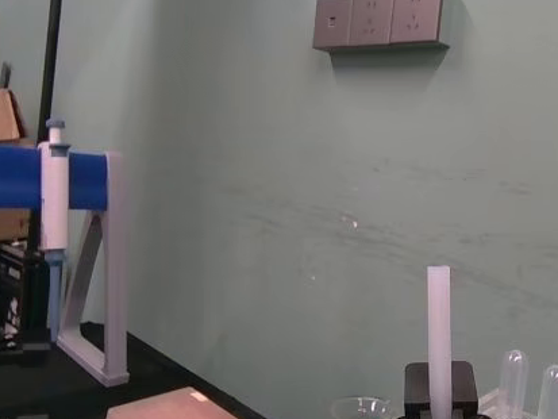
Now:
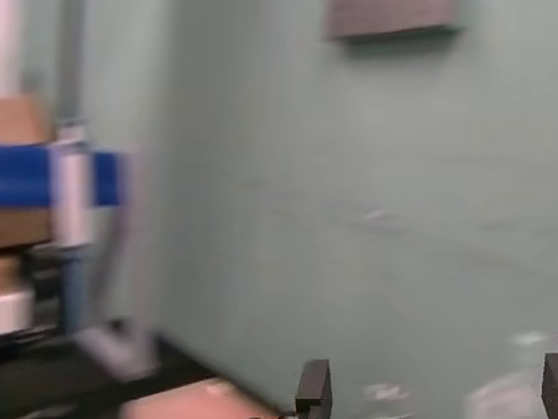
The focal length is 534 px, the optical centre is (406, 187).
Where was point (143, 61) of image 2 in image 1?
[126, 61]
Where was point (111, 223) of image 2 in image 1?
[87, 225]
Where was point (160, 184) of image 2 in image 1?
[138, 186]
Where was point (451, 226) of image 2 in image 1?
[434, 239]
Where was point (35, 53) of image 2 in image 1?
[11, 47]
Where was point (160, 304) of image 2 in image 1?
[132, 308]
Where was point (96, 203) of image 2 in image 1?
[79, 205]
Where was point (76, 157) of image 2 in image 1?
[61, 159]
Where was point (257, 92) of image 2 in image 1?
[242, 98]
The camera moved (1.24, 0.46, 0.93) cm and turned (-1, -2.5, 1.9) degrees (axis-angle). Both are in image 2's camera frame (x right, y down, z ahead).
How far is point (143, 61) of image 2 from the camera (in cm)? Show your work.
Match in image 1: (126, 61)
Lens distortion: small
Without the rotation = (126, 61) rotated by (1, 2.5, -1.9) degrees = (150, 63)
Disparity in x = 150 − 143 = 7 px, too small to triangulate
Depth ≈ 143.9 cm
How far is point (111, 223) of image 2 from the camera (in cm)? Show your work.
Match in image 1: (87, 225)
Lens distortion: small
Without the rotation = (87, 225) rotated by (1, 2.5, -1.9) degrees = (119, 225)
Disparity in x = 119 − 111 = 8 px, too small to triangulate
Depth ≈ 69.0 cm
